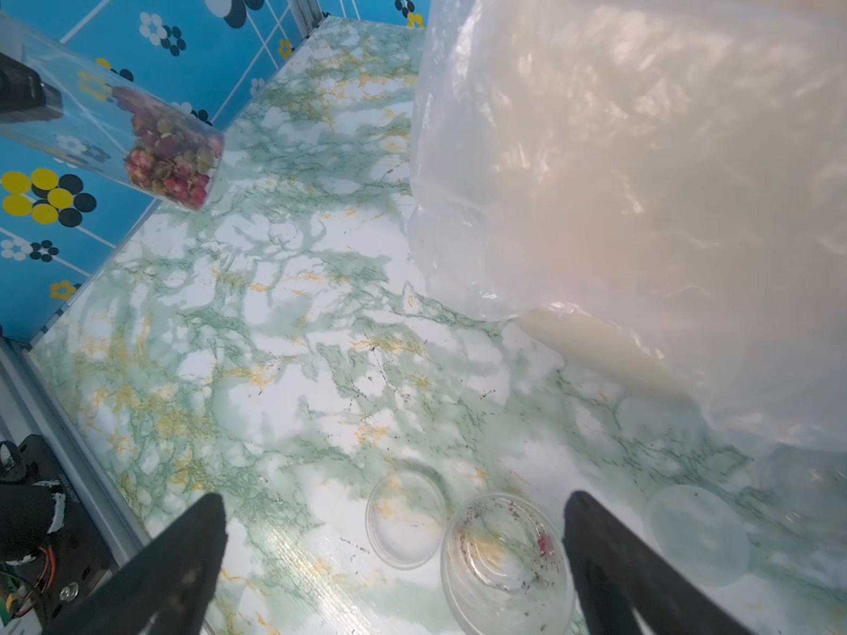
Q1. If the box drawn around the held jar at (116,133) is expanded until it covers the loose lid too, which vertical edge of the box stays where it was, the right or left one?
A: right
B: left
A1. B

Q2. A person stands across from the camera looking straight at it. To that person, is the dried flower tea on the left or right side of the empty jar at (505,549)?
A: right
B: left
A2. A

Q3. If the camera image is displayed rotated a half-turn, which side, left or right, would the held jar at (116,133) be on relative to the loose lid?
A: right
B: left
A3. A

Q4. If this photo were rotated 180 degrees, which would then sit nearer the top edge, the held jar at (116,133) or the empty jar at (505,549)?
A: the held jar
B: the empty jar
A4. B

